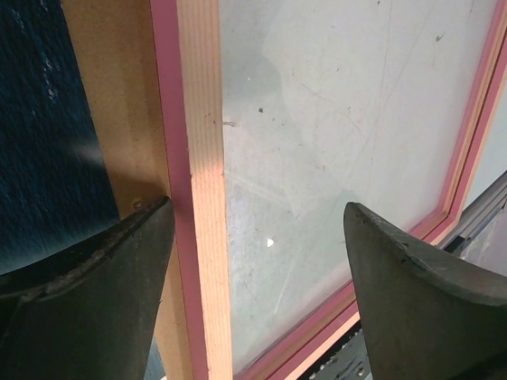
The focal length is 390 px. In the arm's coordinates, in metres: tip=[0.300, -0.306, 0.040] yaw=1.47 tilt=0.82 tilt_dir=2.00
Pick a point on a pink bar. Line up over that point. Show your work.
Pink bar: pixel (180, 189)
Where the gripper would land: (225, 193)
Error right in the picture ≈ -0.017 m
Error up in the picture ≈ 0.005 m
Picture right, in the arm's axes = (cos(yaw), sin(yaw)) = (cos(1.47), sin(1.47)) = (0.101, 0.995)
Picture up, in the arm's axes = (-sin(yaw), cos(yaw)) = (-0.995, 0.101)
Move = error right × picture right + error up × picture up = -0.017 × (0.101, 0.995) + 0.005 × (-0.995, 0.101) = (-0.007, -0.016) m
Goal = tip + move = (0.300, -0.306) + (-0.007, -0.016) = (0.293, -0.322) m
Distance to move = √((-0.007)² + (-0.016)²) = 0.017 m
Lined up already (within 0.02 m)? 0.017 < 0.02, so yes
